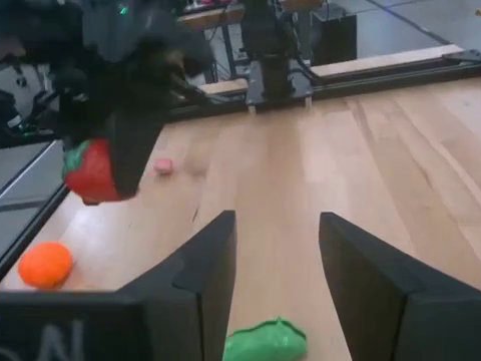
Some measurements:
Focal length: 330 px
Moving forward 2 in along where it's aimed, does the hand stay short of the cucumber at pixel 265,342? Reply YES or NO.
YES
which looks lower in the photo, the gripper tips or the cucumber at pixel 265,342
the cucumber at pixel 265,342
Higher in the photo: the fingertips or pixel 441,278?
the fingertips
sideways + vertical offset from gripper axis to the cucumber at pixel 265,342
0.1 in to the right and 5.8 in down
